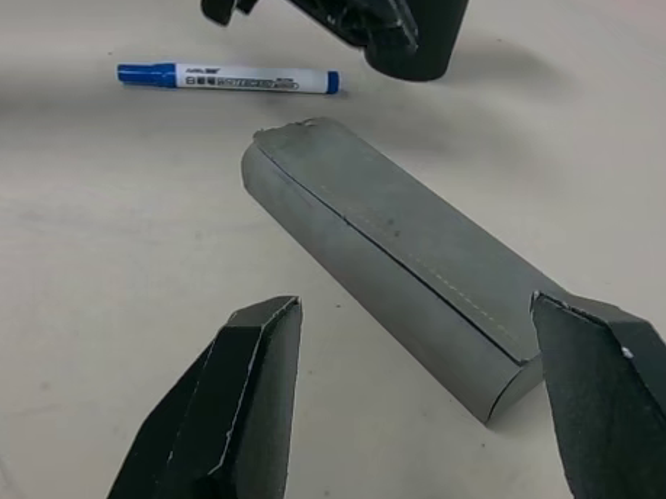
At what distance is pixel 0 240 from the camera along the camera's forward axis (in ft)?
0.734

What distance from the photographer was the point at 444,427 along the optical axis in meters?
0.182

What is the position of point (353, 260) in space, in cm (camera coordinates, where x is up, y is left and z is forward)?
(-0.4, -0.7, 21.6)

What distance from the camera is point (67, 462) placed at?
0.160m

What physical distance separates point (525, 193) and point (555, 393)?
0.722ft

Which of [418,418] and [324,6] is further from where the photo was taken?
[324,6]

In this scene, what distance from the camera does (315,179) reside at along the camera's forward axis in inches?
9.13

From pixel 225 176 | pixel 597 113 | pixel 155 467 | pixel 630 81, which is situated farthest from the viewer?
pixel 630 81

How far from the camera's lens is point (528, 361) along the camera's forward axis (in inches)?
6.81

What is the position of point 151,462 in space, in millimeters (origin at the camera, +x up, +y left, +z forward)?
(-24, 20, 64)

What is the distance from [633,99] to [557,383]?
0.401 m

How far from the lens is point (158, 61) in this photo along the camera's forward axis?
1.184 feet

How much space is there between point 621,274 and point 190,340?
19.1 cm

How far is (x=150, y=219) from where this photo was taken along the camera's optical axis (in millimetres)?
244

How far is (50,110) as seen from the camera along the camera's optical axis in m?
0.300

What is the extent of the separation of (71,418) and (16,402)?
0.018 m

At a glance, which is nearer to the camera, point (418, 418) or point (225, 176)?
point (418, 418)

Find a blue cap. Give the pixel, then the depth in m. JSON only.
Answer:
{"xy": [148, 76], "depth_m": 0.332}
